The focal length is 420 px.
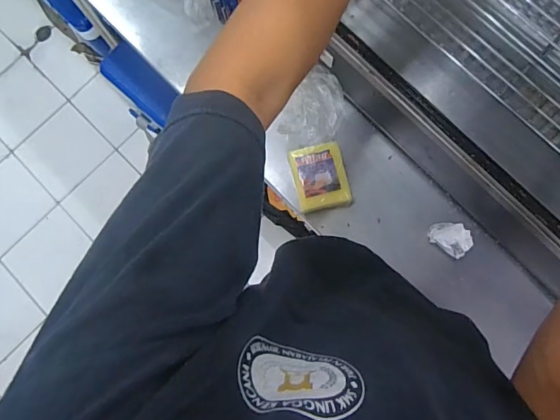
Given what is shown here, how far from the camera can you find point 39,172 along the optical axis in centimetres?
167.2

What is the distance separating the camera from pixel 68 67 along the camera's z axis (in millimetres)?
1687

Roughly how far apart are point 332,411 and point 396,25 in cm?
56.2

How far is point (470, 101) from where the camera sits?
0.588 m

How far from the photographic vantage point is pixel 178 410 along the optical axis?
0.169 metres

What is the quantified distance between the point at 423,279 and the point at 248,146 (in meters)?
0.503

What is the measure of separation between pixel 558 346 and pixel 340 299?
0.601 feet

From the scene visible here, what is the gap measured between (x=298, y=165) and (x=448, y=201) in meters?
0.254

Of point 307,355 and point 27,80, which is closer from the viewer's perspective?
point 307,355

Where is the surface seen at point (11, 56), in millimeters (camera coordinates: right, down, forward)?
(-1098, -629, 1716)

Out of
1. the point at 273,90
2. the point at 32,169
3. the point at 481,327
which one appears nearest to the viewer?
the point at 273,90

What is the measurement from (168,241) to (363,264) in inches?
13.97

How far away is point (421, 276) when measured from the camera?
66.9cm

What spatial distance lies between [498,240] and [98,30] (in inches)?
45.22

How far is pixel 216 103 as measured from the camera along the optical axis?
256 millimetres

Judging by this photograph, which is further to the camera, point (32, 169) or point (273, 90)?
point (32, 169)

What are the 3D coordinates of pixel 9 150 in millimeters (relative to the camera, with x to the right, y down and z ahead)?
(-1059, -234, 1643)

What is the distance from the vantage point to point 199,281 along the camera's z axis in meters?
0.204

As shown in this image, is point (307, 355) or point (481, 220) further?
point (481, 220)

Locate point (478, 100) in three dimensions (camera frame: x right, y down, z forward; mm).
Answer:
(276, -152, 585)

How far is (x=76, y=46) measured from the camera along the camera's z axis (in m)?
1.560

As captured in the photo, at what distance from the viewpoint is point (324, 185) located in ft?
2.178

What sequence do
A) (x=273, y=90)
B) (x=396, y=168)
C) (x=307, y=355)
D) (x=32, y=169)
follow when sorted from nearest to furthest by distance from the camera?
(x=307, y=355)
(x=273, y=90)
(x=396, y=168)
(x=32, y=169)
